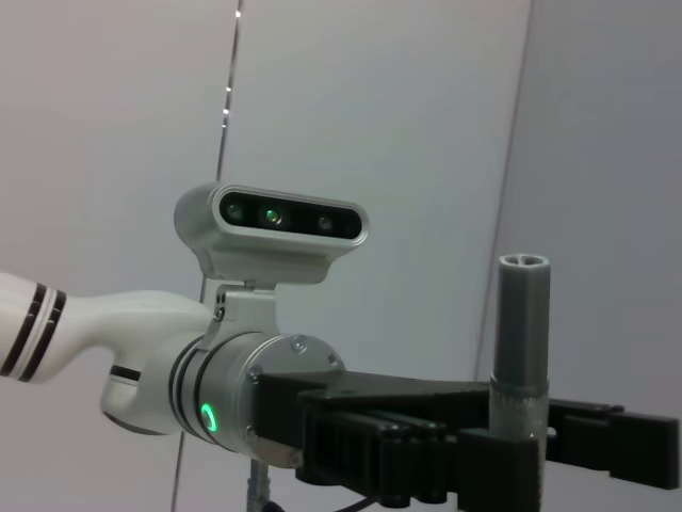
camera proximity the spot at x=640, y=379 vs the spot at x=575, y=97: The spot at x=640, y=379
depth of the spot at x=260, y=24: 72.1 cm
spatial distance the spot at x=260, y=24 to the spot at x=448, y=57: 23.3 cm
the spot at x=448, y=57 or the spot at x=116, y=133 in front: The spot at x=116, y=133
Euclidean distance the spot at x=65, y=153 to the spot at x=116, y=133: 5.5 cm
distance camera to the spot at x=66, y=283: 69.0 cm
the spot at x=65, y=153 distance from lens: 67.6 cm
